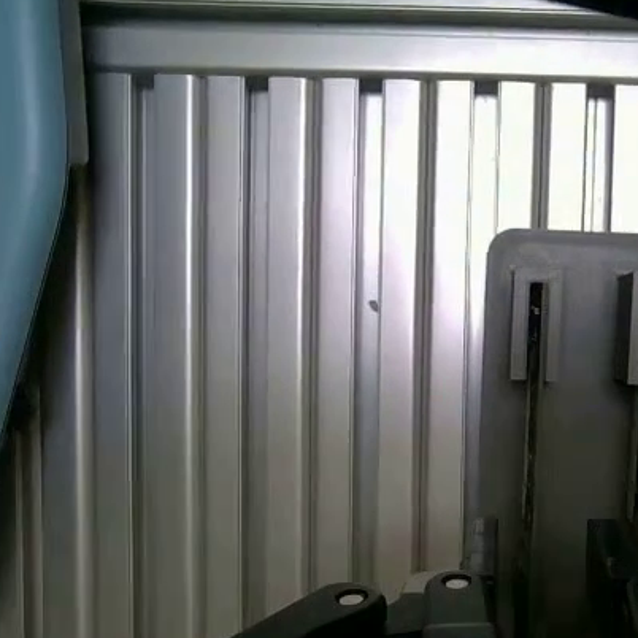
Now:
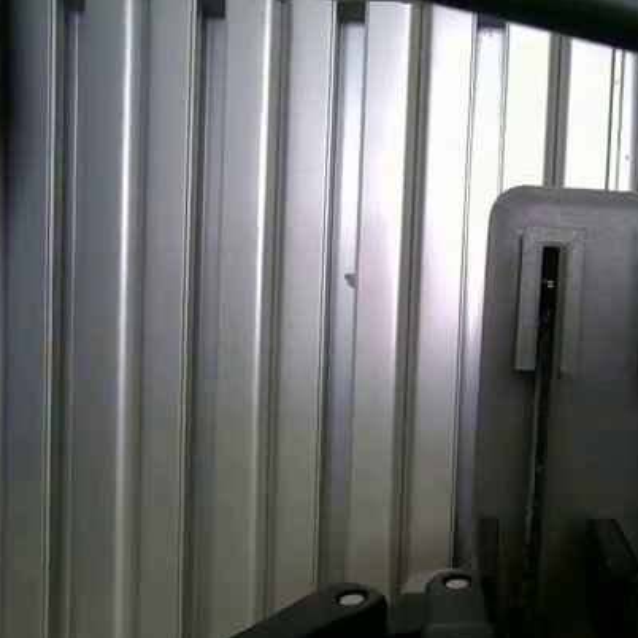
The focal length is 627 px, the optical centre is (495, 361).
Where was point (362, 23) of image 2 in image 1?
[380, 94]
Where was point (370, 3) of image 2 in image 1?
[386, 81]
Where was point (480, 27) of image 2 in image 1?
[476, 94]
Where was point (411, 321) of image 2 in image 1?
[425, 339]
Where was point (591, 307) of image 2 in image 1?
[570, 326]
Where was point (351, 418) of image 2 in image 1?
[377, 419]
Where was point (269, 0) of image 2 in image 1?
[303, 80]
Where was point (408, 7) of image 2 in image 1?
[417, 82]
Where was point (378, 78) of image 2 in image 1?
[393, 141]
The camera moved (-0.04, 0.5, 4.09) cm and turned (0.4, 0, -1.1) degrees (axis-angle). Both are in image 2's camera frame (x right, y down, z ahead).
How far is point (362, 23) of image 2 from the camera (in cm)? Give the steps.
Match in image 1: (380, 94)
Lens distortion: small
Without the rotation = (380, 94) rotated by (-0.4, 0, 1.1) degrees = (385, 97)
Shift in y = 97 - 23 = 74 px
Pixels from centre = 97 - 361 = -264 px
Depth = (focal length * move down - pixels from centre * move ahead) / shift = (627 * 0.5 - (-264) * 4.09) / 74 = (313.5 - (-1079.76)) / 74 = 1393.26 / 74 = 18.8 cm
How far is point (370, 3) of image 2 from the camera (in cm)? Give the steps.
Match in image 1: (386, 81)
Lens distortion: small
Without the rotation = (386, 81) rotated by (-0.4, 0, 1.1) degrees = (392, 84)
Shift in y = 84 - 3 = 81 px
Pixels from centre = 84 - 361 = -277 px
Depth = (focal length * move down - pixels from centre * move ahead) / shift = (627 * 0.5 - (-277) * 4.09) / 81 = (313.5 - (-1132.93)) / 81 = 1446.43 / 81 = 17.9 cm
